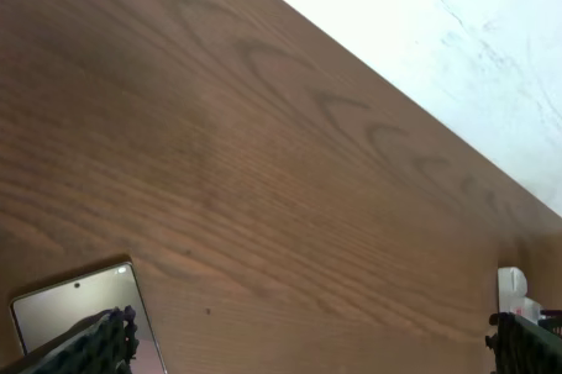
Measured sideways from the fingers, the position of the phone is 18.1 centimetres left.
Looking down the gripper's axis, the fingertips are behind the phone by 13.2 centimetres.
